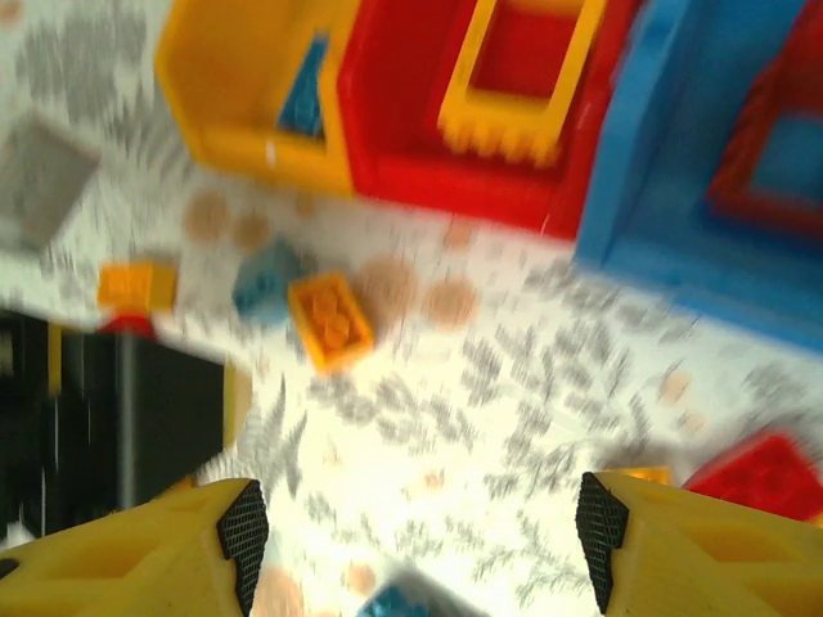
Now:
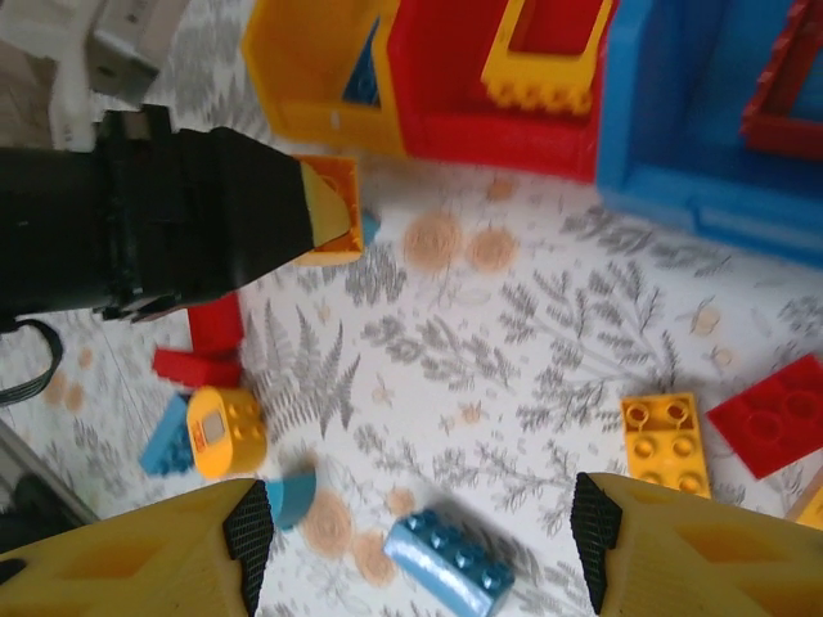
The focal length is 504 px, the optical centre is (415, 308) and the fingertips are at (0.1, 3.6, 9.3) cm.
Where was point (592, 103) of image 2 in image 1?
[560, 160]
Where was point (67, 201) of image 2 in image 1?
out of view
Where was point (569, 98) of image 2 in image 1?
[532, 148]
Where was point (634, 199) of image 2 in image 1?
[617, 271]
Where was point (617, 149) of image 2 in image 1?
[605, 225]
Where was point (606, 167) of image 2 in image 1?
[590, 240]
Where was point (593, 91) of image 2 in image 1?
[564, 148]
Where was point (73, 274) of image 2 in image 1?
out of view
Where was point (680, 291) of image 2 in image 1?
[649, 353]
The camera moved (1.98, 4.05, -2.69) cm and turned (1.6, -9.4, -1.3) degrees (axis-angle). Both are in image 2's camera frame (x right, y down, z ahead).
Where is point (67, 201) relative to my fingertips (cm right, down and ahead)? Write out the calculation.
In image 1: out of view, so can't triangulate
Depth ≈ 15.8 cm
Right of the camera ≈ -11.1 cm
Down from the camera ≈ -3.4 cm
Offset = (right, down, depth) − fingertips = (-11.1, -3.4, 15.8) − (0.1, 3.6, 9.3) = (-11.2, -7.0, 6.5) cm
Would closing now pinch that exact spot? no
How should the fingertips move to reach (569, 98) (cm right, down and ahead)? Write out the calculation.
In image 1: (532, 148)
Lens distortion: small
Corrected for the turn = (532, 148) rotated by (-1.6, 9.4, 1.3) degrees = (626, 159)
Disparity in y = 159 − 98 = 61 px
Pixels from centre = 159 − 308 = -149 px
Depth = (focal length × move down − pixels from centre × move ahead) / disparity = (504 × 4.05 − (-149) × (-2.69)) / 61 = (2041.2 − 400.81) / 61 = 1640.39 / 61 = 26.9 cm
Right of the camera = (x − centre x) × depth / focal length = (569 − 415) × 26.9 / 504 = 8.2 cm
Down from the camera = (y − centre y) × depth / focal length = (98 − 308) × 26.9 / 504 = -11.2 cm
Offset = (right, down, depth) − fingertips = (8.2, -11.2, 26.9) − (0.1, 3.6, 9.3) = (8.1, -14.8, 17.6) cm
Would closing now pinch that exact spot? no
